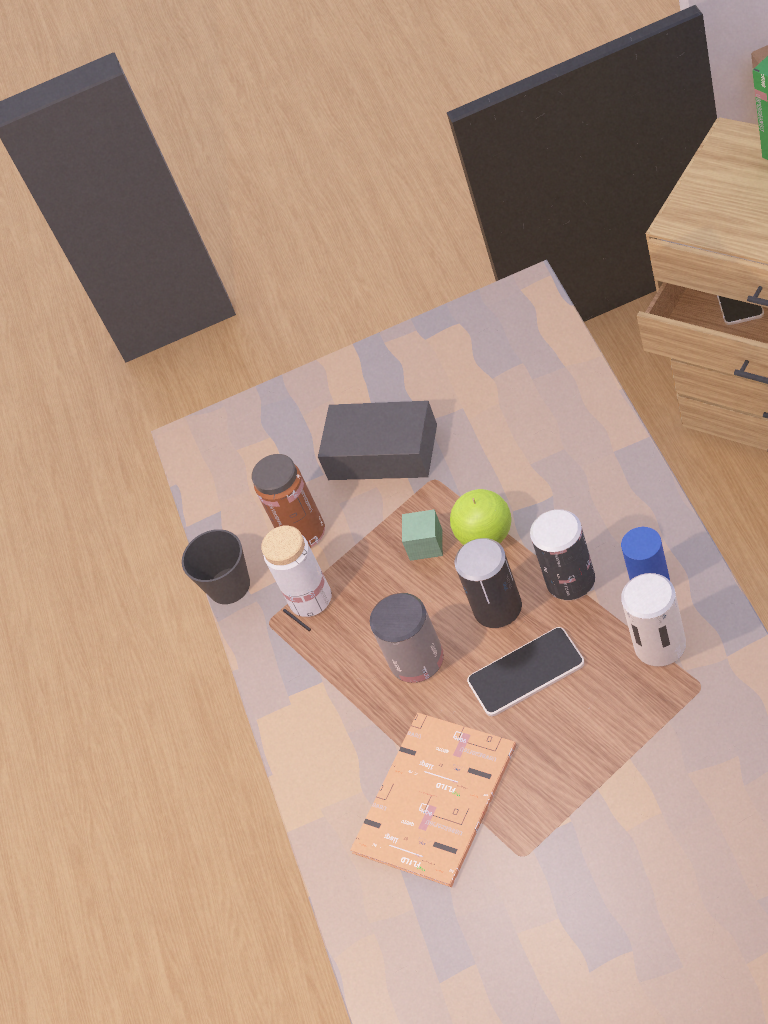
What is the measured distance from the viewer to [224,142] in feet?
14.912

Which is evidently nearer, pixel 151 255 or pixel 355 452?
pixel 355 452

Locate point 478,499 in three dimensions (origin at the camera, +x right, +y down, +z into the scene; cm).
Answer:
(12.6, -1.7, 239.9)

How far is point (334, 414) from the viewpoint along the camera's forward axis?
2578mm

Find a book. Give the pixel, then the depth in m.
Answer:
(434, 799), 2.227 m

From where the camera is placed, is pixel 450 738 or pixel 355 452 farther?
pixel 355 452

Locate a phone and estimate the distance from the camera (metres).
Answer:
(525, 671), 2.304 metres

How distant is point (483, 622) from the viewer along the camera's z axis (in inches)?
92.77

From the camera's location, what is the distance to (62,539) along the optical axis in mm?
3898

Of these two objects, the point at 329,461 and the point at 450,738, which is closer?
the point at 450,738

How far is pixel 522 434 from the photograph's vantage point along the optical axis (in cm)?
254.4

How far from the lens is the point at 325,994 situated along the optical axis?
10.260ft

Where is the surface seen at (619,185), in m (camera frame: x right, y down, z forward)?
(0.476, -0.660, 3.623)

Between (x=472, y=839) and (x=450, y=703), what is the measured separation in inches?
7.82

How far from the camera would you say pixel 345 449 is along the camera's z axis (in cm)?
253.5

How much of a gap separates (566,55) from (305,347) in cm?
104.2

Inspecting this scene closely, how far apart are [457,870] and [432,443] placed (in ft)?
2.181

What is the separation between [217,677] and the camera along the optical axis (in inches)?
140.96

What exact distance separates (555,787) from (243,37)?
3089 mm
